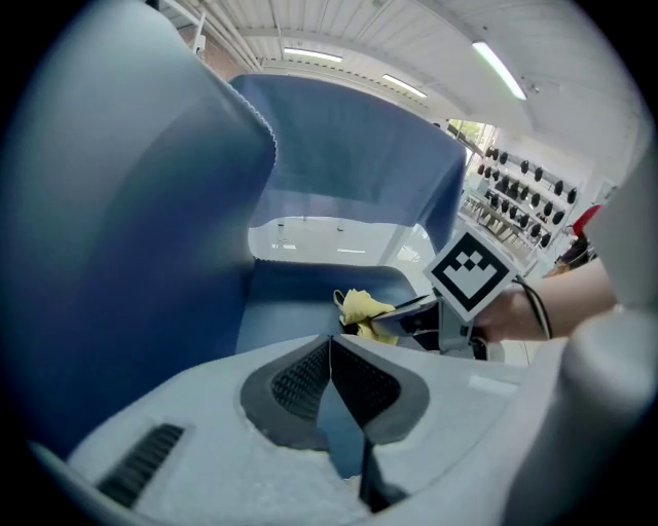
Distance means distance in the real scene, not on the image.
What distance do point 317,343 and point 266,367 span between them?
0.036m

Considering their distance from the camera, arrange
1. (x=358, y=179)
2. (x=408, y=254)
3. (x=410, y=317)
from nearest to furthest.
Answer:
(x=410, y=317), (x=358, y=179), (x=408, y=254)

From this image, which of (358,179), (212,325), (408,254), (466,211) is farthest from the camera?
(466,211)

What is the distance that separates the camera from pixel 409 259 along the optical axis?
1.317 m

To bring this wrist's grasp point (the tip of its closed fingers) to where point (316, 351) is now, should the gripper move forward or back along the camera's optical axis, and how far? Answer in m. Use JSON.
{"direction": "back", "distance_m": 0.023}

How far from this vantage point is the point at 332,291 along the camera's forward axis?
30.6 centimetres

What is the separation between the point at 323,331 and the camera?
0.241 meters

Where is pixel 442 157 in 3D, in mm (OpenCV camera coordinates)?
(306, -280, 318)

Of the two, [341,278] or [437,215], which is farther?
[437,215]

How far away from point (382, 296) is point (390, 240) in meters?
0.339

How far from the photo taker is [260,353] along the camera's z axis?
0.246 feet

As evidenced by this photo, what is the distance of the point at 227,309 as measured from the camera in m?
0.177

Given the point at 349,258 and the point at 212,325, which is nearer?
the point at 212,325

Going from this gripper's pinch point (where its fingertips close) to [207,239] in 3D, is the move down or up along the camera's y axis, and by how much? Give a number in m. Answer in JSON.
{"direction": "up", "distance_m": 0.075}

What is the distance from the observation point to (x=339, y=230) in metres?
1.346

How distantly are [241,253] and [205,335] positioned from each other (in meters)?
0.139

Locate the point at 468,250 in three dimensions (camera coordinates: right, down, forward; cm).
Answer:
(12.2, -0.9, 10.9)

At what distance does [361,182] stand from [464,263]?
31.9cm

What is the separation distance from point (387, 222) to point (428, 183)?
0.172 meters

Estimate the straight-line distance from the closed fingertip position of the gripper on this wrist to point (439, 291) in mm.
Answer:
99

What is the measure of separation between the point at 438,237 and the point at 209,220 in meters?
0.607

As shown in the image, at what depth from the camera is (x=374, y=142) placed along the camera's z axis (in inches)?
11.29

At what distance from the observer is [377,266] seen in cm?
40.0

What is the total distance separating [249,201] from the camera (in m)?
0.220

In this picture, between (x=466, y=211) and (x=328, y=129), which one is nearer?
(x=328, y=129)

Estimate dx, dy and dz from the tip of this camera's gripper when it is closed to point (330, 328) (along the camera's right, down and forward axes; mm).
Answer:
(-6, 61, 138)

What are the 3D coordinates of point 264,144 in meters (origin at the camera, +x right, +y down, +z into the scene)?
(-0.097, -0.175, 0.191)
